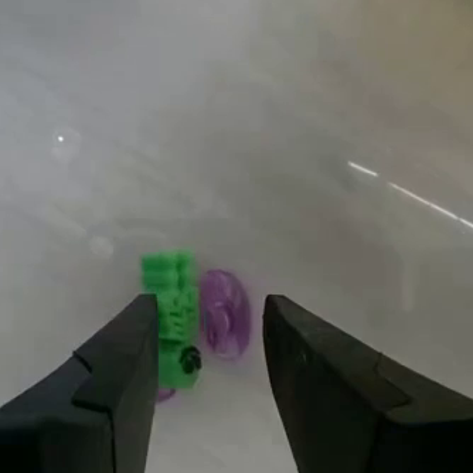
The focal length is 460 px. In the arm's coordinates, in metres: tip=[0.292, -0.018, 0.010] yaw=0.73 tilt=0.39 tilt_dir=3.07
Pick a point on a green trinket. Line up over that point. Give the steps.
Green trinket: at (170, 310)
Where the gripper would land: (229, 312)
Error right in the picture ≈ -0.013 m
Error up in the picture ≈ 0.001 m
Picture right, in the arm's axes = (cos(yaw), sin(yaw)) = (cos(0.73), sin(0.73)) = (0.745, 0.667)
Picture up, in the arm's axes = (-sin(yaw), cos(yaw)) = (-0.667, 0.745)
Move = error right × picture right + error up × picture up = -0.013 × (0.745, 0.667) + 0.001 × (-0.667, 0.745) = (-0.010, -0.008) m
Goal = tip + move = (0.292, -0.018) + (-0.010, -0.008) = (0.282, -0.026) m
Distance to move = √((-0.010)² + (-0.008)²) = 0.013 m
Lined up to begin with (within 0.02 m)? 0.013 < 0.02, so yes
